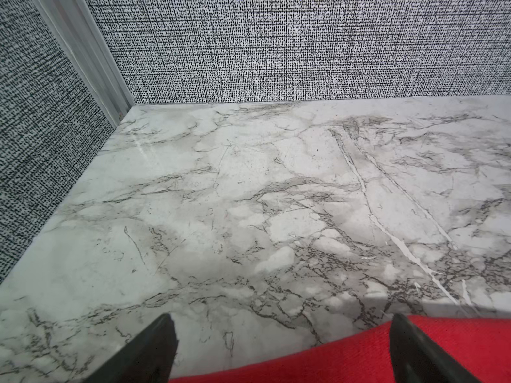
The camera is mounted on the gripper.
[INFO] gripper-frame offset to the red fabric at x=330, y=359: 3.2 centimeters to the right, then 5.1 centimeters down, then 1.4 centimeters forward
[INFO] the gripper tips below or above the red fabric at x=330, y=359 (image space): above
